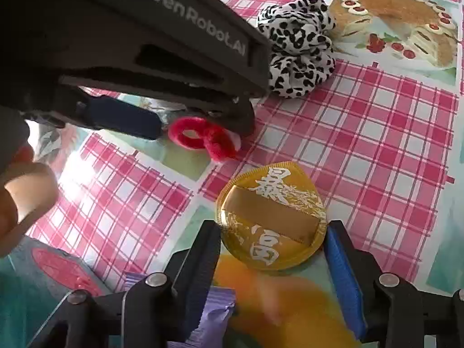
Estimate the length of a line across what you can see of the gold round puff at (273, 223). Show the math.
Real span ≈ 4.9 cm
Edges: (254, 168), (289, 268)
Span in pixels = sqrt((289 - 254)^2 + (268 - 168)^2) = 106 px
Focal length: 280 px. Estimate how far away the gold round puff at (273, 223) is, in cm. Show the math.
Depth = focal length * real span / span in pixels = 280 * 4.9 / 106 = 12.9 cm
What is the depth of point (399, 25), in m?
0.186
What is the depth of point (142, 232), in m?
0.145
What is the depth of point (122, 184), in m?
0.164
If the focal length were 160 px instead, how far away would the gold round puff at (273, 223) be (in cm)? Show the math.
Depth = focal length * real span / span in pixels = 160 * 4.9 / 106 = 7.4 cm
